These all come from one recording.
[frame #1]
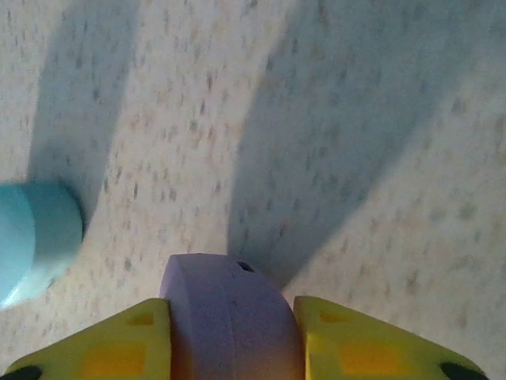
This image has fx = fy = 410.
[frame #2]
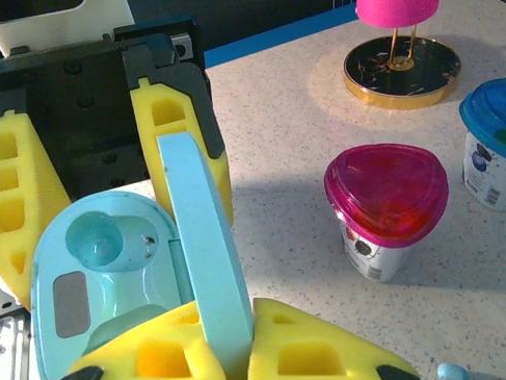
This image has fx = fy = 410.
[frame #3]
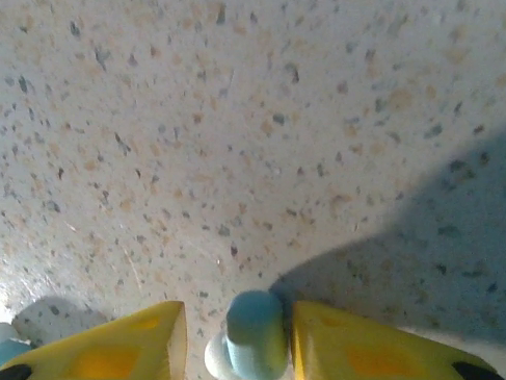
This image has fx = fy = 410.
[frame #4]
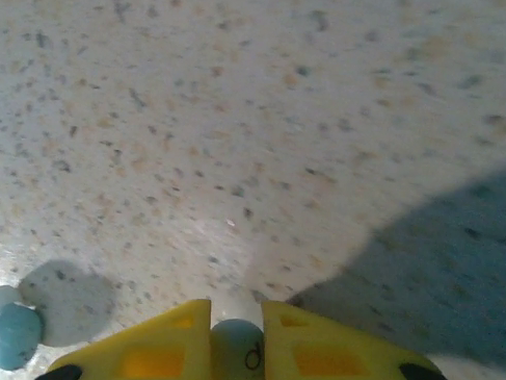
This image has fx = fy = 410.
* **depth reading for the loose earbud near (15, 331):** 5.1in
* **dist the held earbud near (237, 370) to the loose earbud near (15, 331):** 3.4in
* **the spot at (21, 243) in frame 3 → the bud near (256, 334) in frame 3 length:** 3.5in
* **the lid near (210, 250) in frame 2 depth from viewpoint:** 3.0in
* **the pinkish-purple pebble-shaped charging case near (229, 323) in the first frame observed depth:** 3.3in
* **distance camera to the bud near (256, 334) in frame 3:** 3.7in
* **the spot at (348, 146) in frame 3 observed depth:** 3.5in
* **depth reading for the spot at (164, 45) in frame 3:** 3.9in
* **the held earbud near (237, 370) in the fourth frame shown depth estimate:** 3.5in
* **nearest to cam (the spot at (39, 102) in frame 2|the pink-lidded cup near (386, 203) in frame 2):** the spot at (39, 102) in frame 2
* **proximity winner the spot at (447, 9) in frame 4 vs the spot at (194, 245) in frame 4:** the spot at (447, 9) in frame 4
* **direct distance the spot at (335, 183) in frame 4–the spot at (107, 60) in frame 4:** 2.7in
